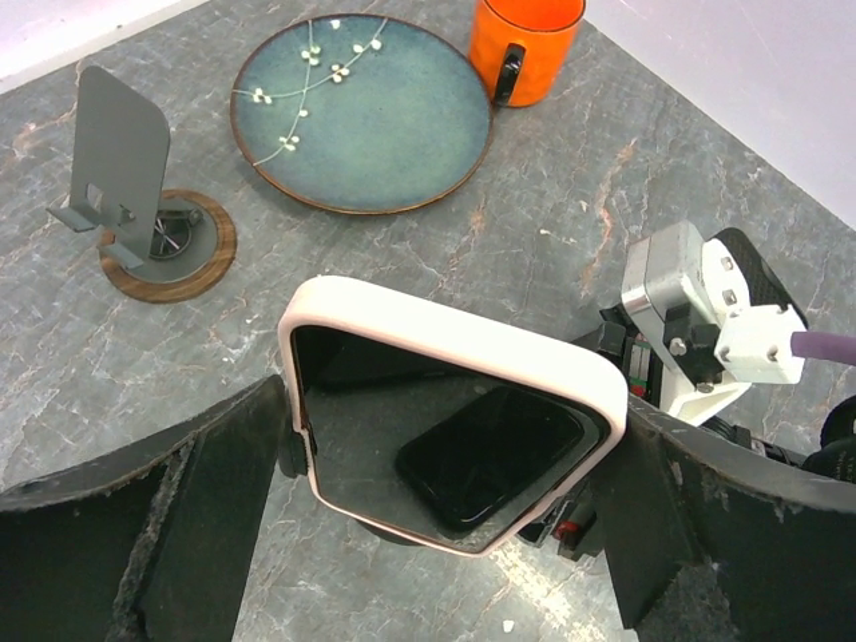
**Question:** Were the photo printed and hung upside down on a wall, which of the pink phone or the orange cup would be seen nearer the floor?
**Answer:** the orange cup

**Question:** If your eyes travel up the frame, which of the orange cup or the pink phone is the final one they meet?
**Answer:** the orange cup

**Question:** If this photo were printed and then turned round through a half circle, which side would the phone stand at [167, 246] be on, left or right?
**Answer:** right

